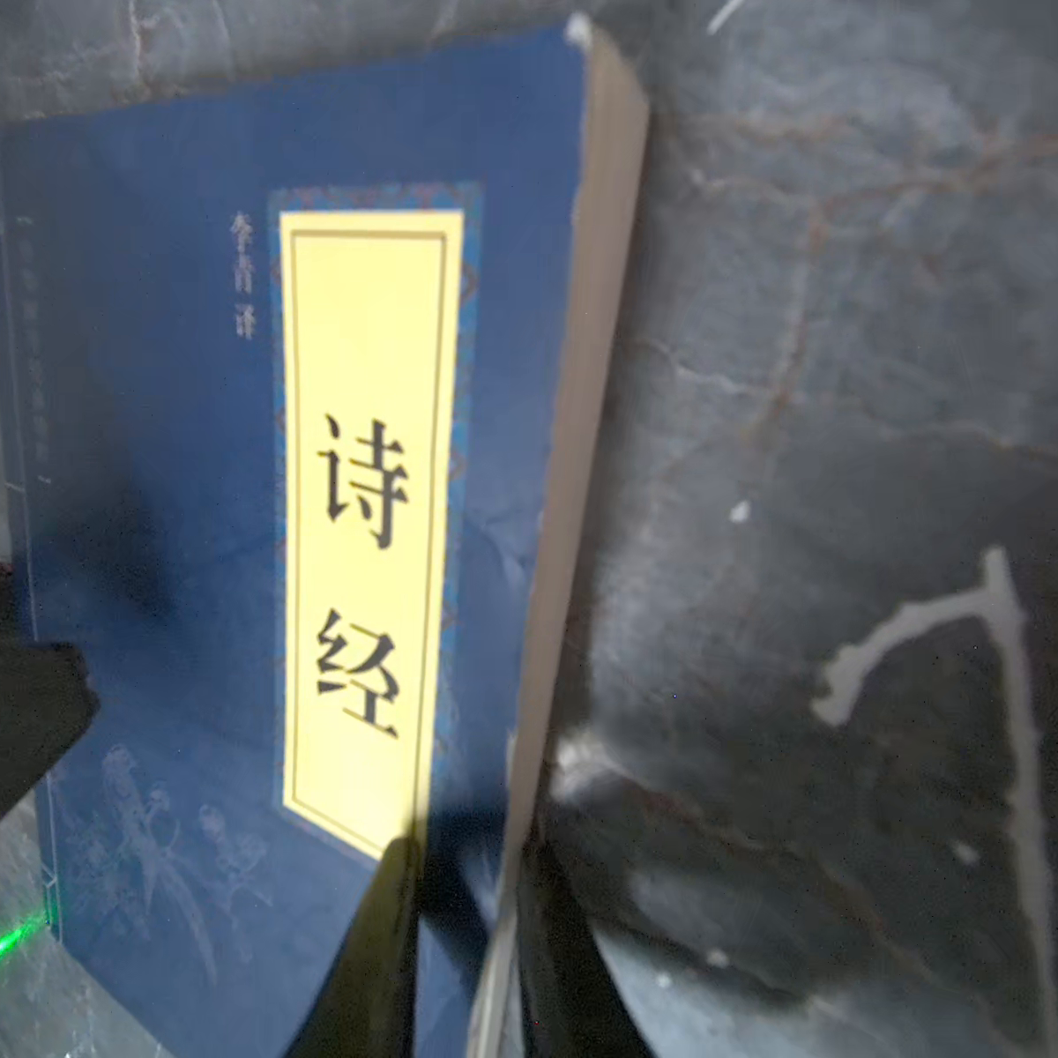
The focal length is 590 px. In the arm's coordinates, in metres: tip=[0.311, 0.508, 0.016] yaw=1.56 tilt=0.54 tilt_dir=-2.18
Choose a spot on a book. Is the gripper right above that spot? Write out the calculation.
Book: pixel (306, 273)
Spot straight below the gripper: (488, 867)
Error right in the image ~ -0.026 m
Error up in the image ~ 0.085 m
Image right, in the arm's axes = (cos(yaw), sin(yaw)) = (cos(1.56), sin(1.56)) = (0.011, 1.000)
Image up, in the arm's axes = (-sin(yaw), cos(yaw)) = (-1.000, 0.011)
Move = error right * image right + error up * image up = -0.026 * (0.011, 1.000) + 0.085 * (-1.000, 0.011) = (-0.085, -0.025) m
Goal = tip + move = (0.311, 0.508) + (-0.085, -0.025) = (0.226, 0.483) m
Length of the move = sqrt((-0.085)**2 + (-0.025)**2) = 0.089 m
Lined up (within 0.02 m)? 0.089 >= 0.02, so no
